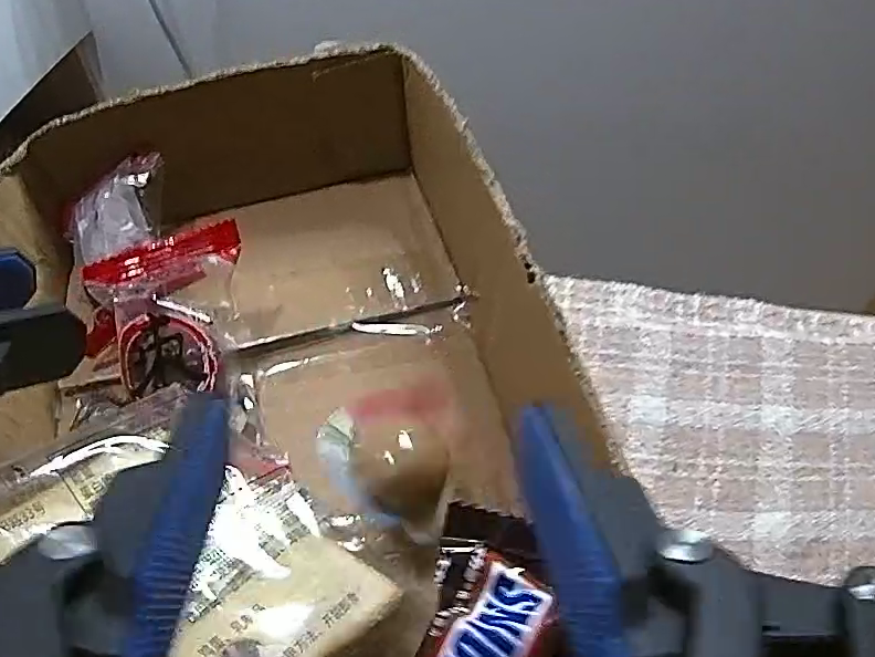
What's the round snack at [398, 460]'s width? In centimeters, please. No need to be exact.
3
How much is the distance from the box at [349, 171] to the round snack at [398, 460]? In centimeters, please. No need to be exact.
14
